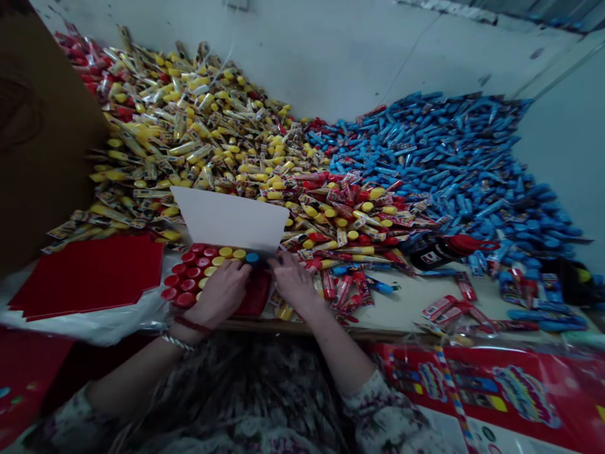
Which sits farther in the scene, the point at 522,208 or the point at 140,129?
the point at 522,208

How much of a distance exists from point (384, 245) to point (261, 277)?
0.36 metres

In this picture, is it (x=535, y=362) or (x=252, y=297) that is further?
(x=252, y=297)

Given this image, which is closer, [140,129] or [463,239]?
[463,239]

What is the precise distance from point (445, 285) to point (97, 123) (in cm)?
113.5

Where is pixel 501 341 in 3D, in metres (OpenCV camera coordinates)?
(0.456, 0.349, 0.476)

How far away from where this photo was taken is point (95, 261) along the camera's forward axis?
442 millimetres

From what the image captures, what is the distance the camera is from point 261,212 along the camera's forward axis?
11.26 inches

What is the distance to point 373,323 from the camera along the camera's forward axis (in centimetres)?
46.8

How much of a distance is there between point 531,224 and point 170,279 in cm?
107.7

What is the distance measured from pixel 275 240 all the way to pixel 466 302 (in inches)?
21.40

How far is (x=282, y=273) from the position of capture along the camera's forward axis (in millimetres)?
333

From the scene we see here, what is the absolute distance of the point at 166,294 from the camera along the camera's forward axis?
1.062ft

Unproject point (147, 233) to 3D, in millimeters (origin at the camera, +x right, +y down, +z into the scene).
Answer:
(-398, 23, 483)

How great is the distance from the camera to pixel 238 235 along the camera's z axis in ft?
1.23

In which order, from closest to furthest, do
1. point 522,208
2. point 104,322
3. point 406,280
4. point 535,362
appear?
point 535,362, point 104,322, point 406,280, point 522,208

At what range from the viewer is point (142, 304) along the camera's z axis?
0.37 m

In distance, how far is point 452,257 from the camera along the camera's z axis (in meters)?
0.51

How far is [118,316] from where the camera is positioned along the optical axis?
1.157 ft

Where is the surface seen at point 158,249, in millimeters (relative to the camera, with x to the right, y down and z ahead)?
(-336, 71, 442)

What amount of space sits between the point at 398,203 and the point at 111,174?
841 mm

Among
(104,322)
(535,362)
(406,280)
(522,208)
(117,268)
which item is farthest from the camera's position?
(522,208)

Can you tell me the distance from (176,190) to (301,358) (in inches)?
20.42
